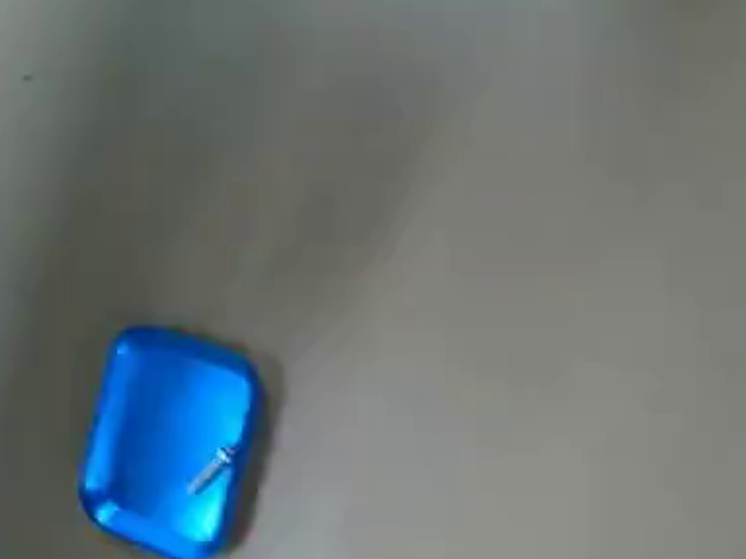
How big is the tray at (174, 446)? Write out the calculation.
Physical span ~ 11.1 cm
Edges: (142, 549), (202, 336)
Span in the image = sqrt((202 - 142)**2 + (549 - 336)**2) = 221 px
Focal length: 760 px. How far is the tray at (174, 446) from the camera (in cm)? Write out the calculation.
Distance = focal length * physical span / span in the image = 760 * 11.1 / 221 = 38.2 cm
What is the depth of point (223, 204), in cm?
38.1
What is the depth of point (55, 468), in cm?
41.4
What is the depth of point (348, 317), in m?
0.358
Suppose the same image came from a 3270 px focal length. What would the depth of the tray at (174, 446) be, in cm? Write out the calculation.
Distance = focal length * physical span / span in the image = 3270 * 11.1 / 221 = 164.2 cm
